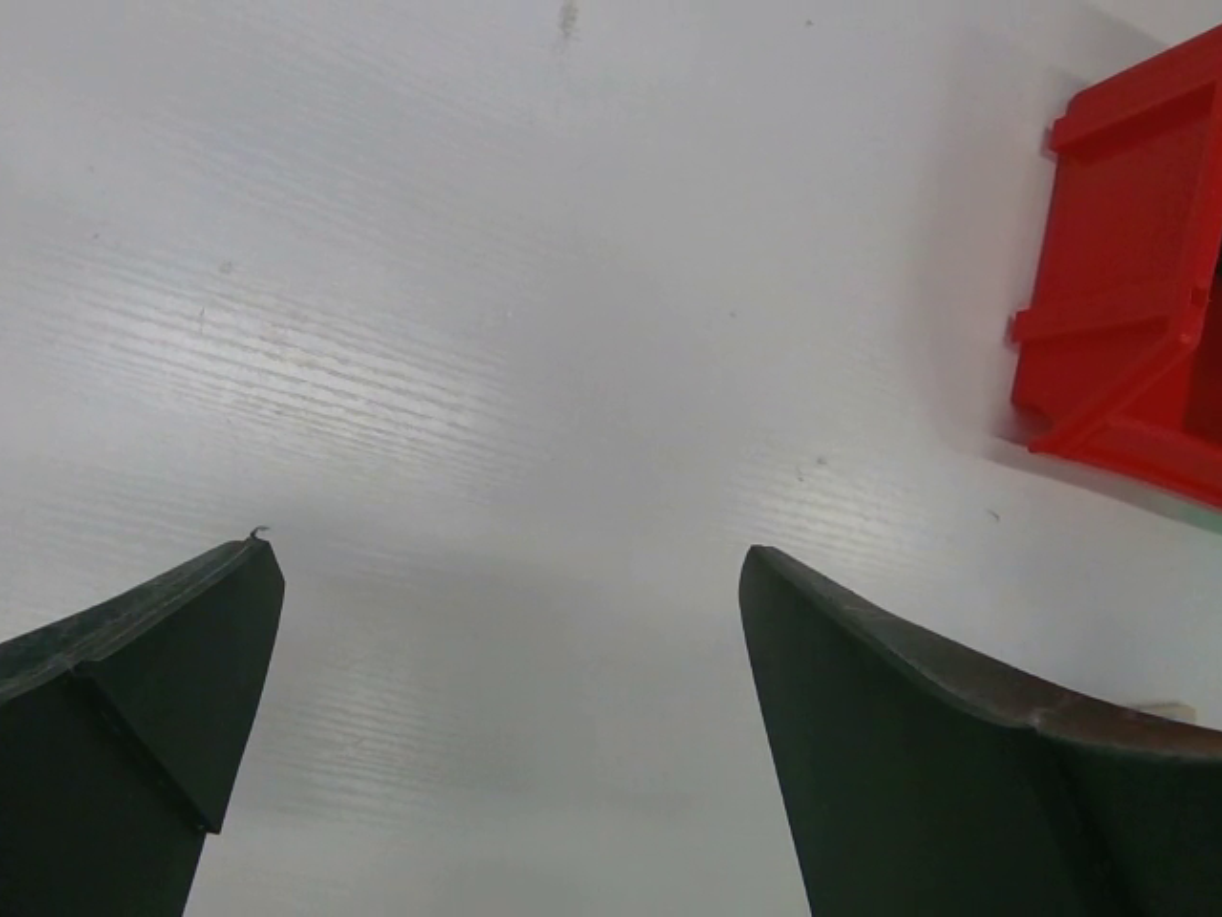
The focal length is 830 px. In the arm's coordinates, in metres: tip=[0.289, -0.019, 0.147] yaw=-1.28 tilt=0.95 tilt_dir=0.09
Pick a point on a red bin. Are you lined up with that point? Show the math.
Red bin: at (1171, 333)
Spot straight below the gripper: (410, 528)
Gap right in the picture ~ 0.246 m
Gap up in the picture ~ 0.067 m
Picture right, in the arm's axes = (cos(yaw), sin(yaw)) = (cos(-1.28), sin(-1.28)) = (0.287, -0.958)
Picture up, in the arm's axes = (-sin(yaw), cos(yaw)) = (0.958, 0.287)
Move = gap right * picture right + gap up * picture up = 0.246 * (0.287, -0.958) + 0.067 * (0.958, 0.287) = (0.135, -0.216) m
New position = tip + move = (0.289, -0.019) + (0.135, -0.216) = (0.424, -0.235) m
Length of the move = sqrt(0.135**2 + (-0.216)**2) = 0.255 m
Lined up (within 0.02 m)? 0.255 >= 0.02, so no
